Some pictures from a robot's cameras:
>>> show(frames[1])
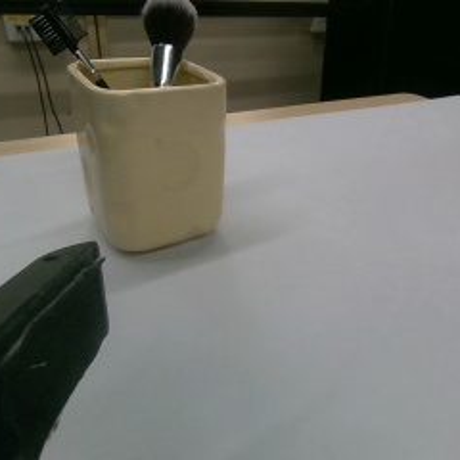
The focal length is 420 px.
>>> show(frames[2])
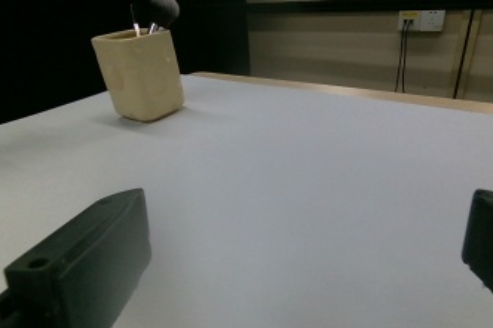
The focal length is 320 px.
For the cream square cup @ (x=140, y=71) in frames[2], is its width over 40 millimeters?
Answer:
Yes.
